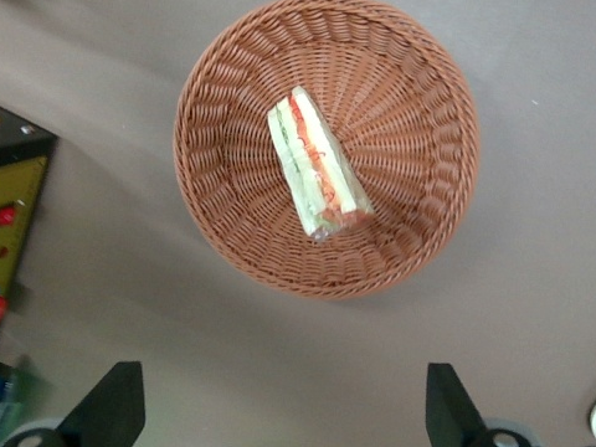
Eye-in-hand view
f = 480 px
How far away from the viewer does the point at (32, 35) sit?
20.7 inches
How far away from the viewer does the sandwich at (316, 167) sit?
16.6 inches
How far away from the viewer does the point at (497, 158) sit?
19.1 inches
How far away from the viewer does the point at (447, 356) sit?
22.0 inches
